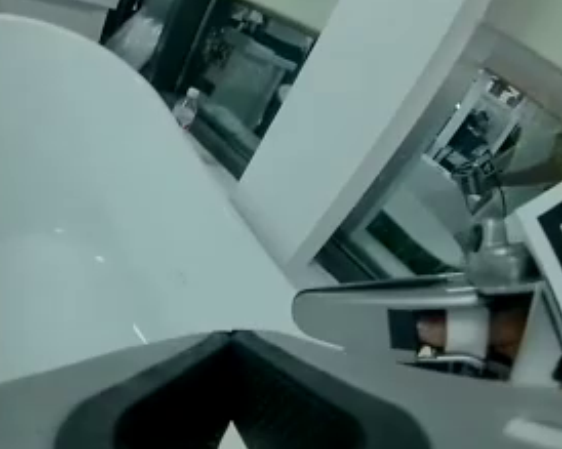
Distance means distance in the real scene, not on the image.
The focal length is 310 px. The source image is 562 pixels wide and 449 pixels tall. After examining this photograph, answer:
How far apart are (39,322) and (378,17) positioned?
3.306 feet

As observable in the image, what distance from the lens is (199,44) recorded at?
1.157m

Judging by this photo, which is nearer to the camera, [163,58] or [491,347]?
[491,347]

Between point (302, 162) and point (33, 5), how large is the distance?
101.6 centimetres

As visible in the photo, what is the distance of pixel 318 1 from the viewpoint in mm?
649

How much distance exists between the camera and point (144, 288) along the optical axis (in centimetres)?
78.5

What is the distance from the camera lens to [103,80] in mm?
739

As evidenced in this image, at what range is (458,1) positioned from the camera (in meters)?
0.387

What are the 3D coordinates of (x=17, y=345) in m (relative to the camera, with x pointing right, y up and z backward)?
(-0.616, -0.315, -0.570)

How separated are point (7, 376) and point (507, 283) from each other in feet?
2.861

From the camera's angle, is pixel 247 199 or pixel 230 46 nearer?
pixel 247 199

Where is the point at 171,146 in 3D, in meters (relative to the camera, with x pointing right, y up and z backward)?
(-0.274, 0.195, -0.725)

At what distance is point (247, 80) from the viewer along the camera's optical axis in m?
1.204

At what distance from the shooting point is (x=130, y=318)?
77.6 centimetres

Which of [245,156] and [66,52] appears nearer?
[66,52]

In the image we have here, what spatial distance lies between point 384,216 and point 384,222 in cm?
2.5

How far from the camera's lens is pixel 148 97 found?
758mm

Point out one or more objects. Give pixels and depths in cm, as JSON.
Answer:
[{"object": "tub", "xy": [17, 232], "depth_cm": 72.5}]
